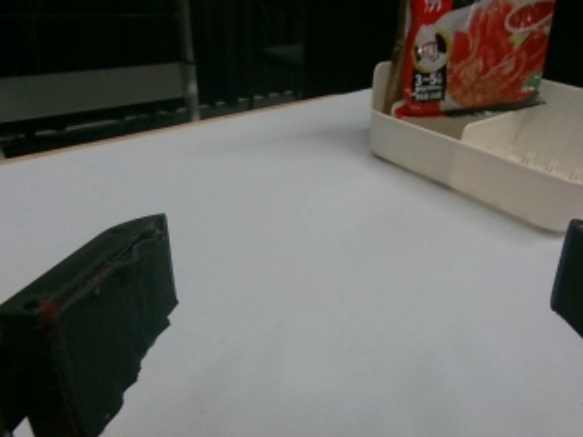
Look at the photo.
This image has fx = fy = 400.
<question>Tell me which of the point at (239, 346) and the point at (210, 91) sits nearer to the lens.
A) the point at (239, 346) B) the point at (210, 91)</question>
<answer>A</answer>
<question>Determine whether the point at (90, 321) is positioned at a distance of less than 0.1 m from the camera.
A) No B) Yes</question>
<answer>B</answer>
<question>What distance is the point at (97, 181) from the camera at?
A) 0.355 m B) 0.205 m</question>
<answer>A</answer>
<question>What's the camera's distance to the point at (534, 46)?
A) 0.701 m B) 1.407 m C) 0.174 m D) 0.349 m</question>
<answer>D</answer>
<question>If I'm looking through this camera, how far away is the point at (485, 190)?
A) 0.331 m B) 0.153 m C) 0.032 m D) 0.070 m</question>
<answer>A</answer>
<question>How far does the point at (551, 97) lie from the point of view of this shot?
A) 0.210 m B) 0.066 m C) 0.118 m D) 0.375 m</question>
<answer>D</answer>
